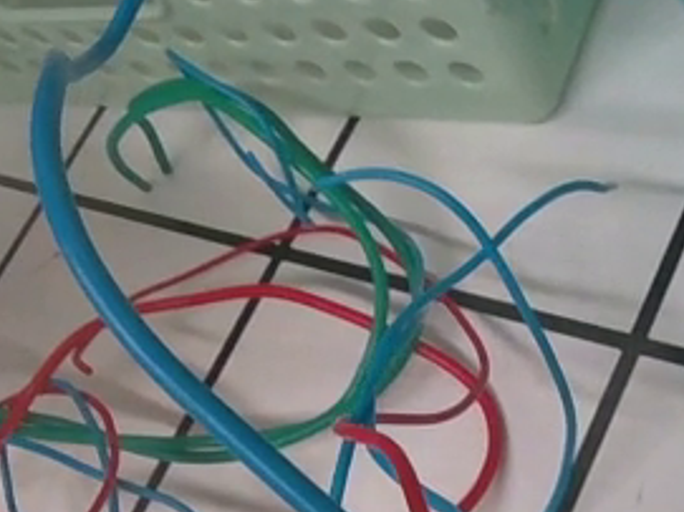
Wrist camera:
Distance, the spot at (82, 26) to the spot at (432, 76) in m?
0.102 meters

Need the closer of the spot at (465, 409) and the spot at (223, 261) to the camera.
the spot at (465, 409)

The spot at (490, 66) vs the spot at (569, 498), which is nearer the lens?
the spot at (569, 498)

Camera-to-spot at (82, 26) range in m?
0.278 meters

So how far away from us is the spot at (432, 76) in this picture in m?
0.235 meters

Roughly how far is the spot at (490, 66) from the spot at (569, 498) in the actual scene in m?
0.096 meters

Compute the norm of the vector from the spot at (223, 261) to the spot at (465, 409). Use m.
0.088 meters

